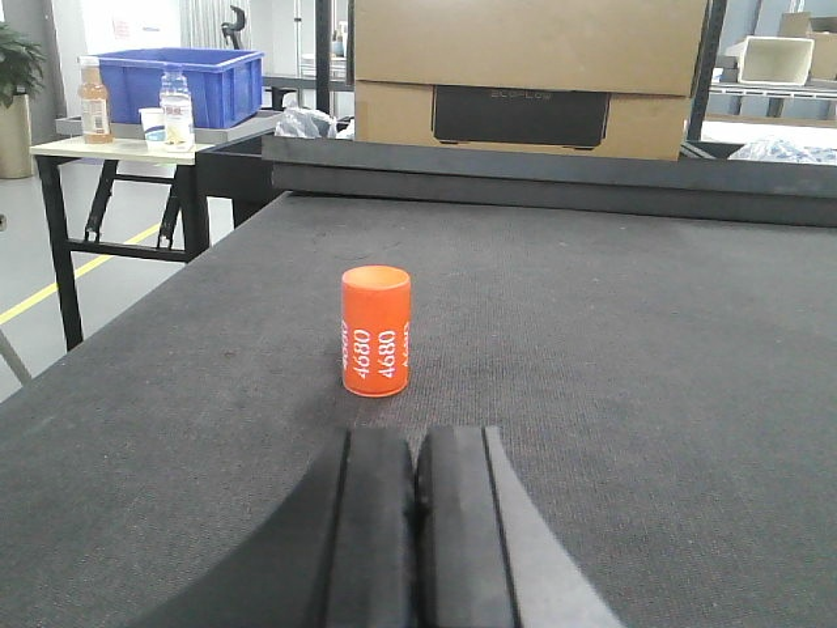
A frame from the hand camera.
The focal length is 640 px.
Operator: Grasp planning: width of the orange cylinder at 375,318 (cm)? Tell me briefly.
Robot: Roughly 4.4 cm.
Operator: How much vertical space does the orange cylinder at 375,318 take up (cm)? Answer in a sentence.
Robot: I'd say 8.0 cm.
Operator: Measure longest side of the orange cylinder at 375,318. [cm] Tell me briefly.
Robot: Maybe 8.8 cm.
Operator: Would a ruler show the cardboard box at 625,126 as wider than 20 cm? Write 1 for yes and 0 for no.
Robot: 0
